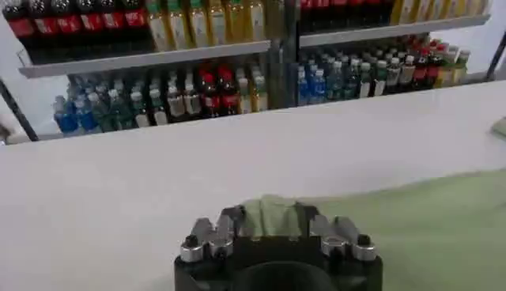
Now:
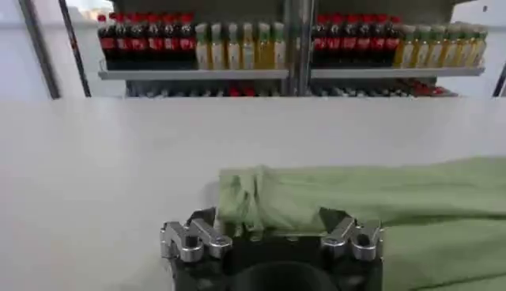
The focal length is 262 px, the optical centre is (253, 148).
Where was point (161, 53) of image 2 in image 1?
[103, 34]
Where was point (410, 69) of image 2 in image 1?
[410, 24]
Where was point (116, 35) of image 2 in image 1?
[32, 15]
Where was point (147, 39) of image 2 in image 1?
[79, 17]
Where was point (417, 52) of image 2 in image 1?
[419, 2]
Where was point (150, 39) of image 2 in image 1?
[83, 16]
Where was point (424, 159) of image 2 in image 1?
out of view
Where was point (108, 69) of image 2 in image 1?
[33, 63]
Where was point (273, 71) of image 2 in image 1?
[252, 44]
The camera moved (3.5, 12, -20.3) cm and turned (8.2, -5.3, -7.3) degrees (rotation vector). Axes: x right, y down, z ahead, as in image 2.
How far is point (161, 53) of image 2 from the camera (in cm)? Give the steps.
Same point in image 1: (103, 34)
Lens distortion: small
Corrected for the turn = (103, 34) rotated by (-8.2, 5.3, 7.3) degrees = (152, 65)
Parallax in y = 65 − 53 = 12 px
Pixels from centre = 65 − 148 = -83 px
Depth = (focal length × move down − pixels from centre × move ahead) ÷ parallax = (262 × 12 − (-83) × (-20.3)) ÷ 12 = (3144 − 1684.9) ÷ 12 = 1459.1 ÷ 12 = 121.6 cm
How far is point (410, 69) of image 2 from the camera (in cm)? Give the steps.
Same point in image 1: (410, 24)
Lens distortion: small
Corrected for the turn = (410, 24) rotated by (-8.2, 5.3, 7.3) degrees = (448, 83)
Parallax in x = 448 − 410 = 38 px
Pixels from centre = 448 − 253 = 195 px
Depth = (focal length × move right − pixels from centre × move ahead) ÷ parallax = (262 × 3.5 − 195 × (-20.3)) ÷ 38 = (917 − (-3958.5)) ÷ 38 = 4875.5 ÷ 38 = 128.3 cm
